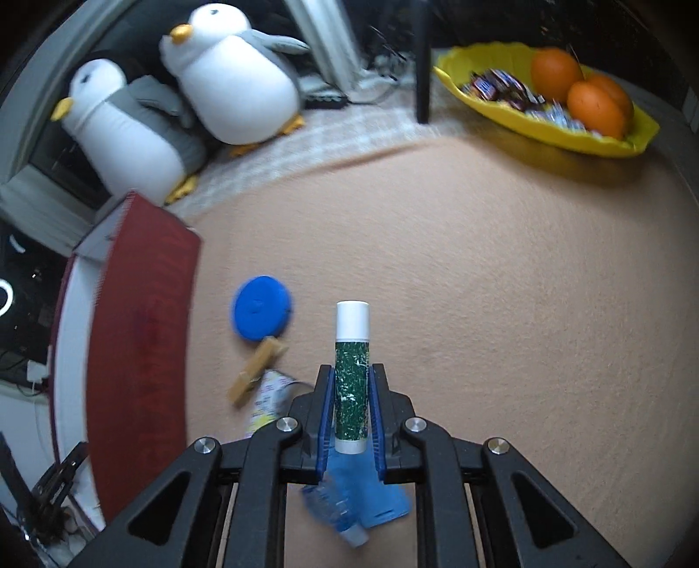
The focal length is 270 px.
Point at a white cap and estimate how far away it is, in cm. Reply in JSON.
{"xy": [353, 314], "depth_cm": 12.3}
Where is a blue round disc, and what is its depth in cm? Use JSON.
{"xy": [261, 308], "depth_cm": 19.1}
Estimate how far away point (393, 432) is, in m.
0.075
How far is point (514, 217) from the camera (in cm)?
17.1
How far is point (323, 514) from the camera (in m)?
0.134
